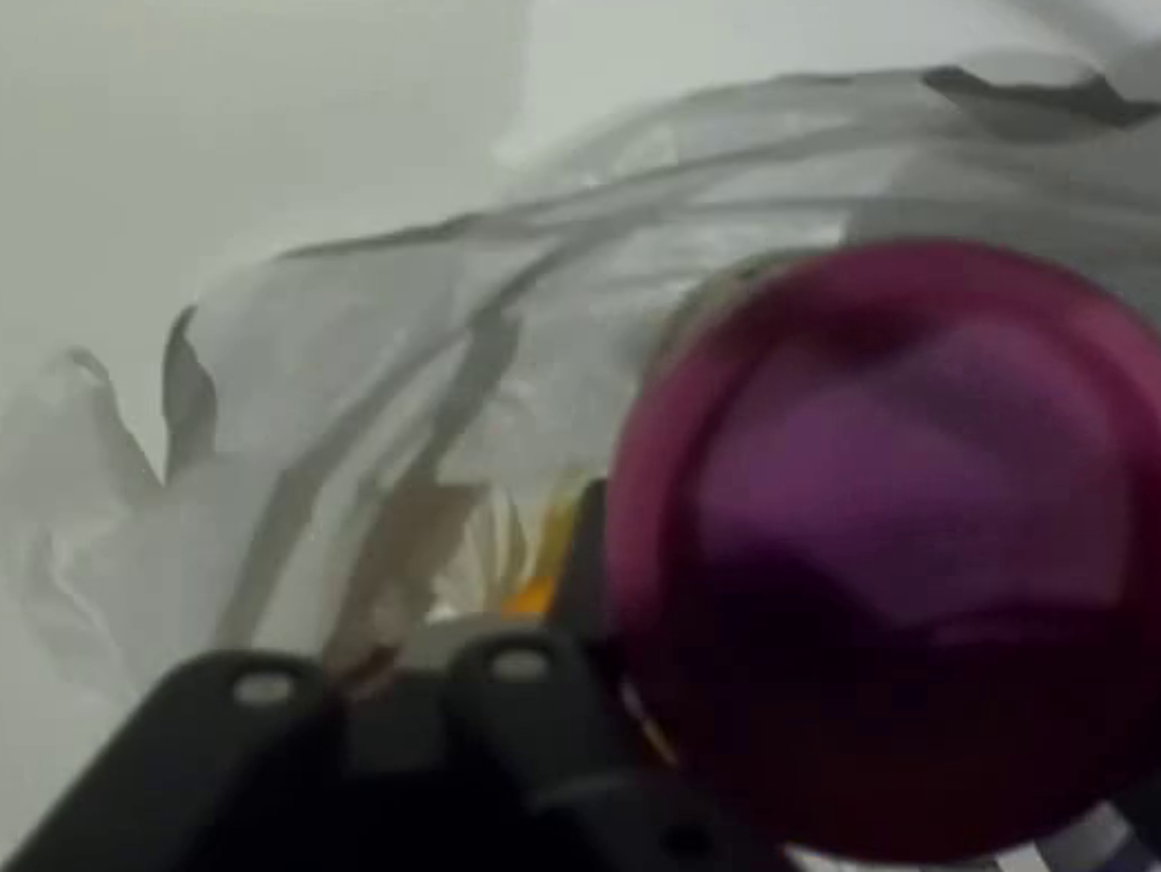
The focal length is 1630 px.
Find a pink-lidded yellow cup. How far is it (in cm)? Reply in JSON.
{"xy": [924, 457], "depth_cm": 13.4}
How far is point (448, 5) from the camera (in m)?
0.308
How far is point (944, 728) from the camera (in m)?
0.134
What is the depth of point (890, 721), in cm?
13.5
